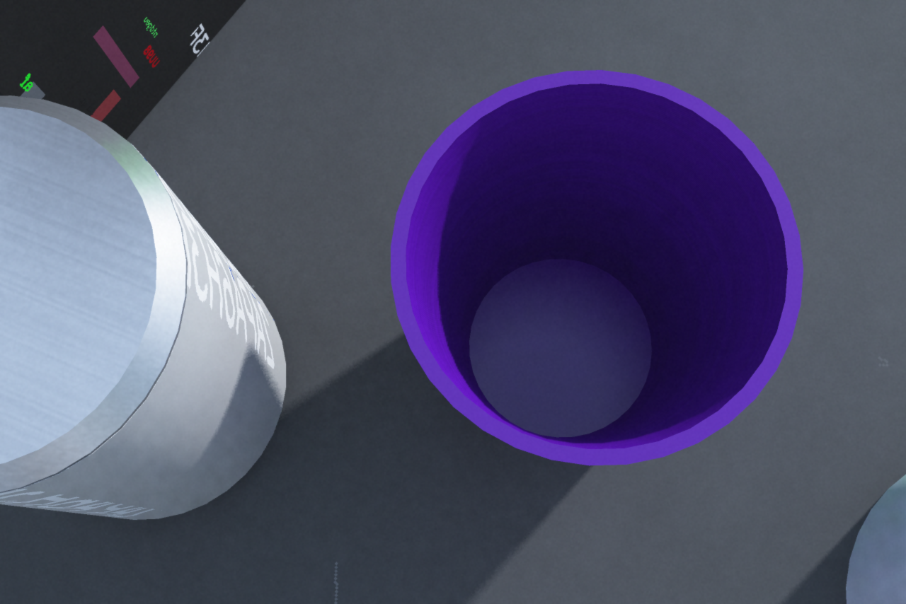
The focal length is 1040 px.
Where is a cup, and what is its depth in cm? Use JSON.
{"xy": [597, 267], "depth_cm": 29.0}
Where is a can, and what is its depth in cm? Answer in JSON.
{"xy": [119, 331], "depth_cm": 17.9}
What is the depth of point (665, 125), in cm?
21.7
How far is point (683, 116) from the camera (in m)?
0.212
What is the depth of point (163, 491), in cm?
23.4
